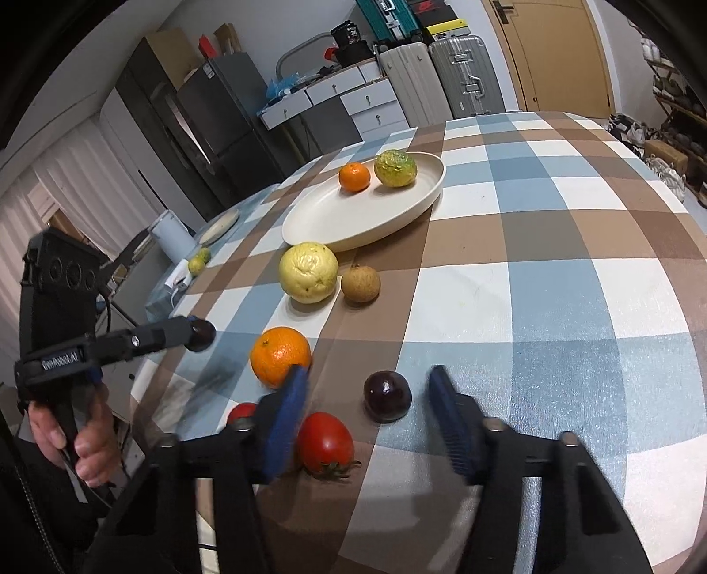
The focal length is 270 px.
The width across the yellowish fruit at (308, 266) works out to 45 mm.
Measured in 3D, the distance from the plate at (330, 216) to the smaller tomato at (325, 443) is 277 mm.
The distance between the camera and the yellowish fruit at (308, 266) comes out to 194 mm.
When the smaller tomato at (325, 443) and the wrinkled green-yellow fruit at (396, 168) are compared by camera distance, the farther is the wrinkled green-yellow fruit.
